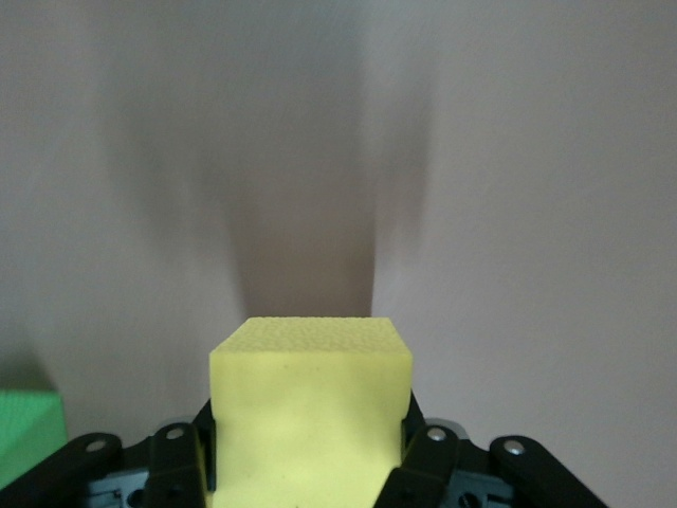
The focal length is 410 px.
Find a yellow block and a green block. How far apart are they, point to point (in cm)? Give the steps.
Yellow block: at (311, 391), depth ≈ 12.0 cm
Green block: at (32, 415), depth ≈ 20.5 cm
Gap in the image plane ≈ 15.3 cm
Depth gap = 20.5 − 12.0 = 8.5 cm
Total distance = √(gap in the image plane² + depth gap²) = √(15.3² + 8.5²) = 17.5 cm
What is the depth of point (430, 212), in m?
0.199
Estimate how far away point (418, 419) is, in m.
0.124
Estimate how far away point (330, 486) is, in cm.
12.4
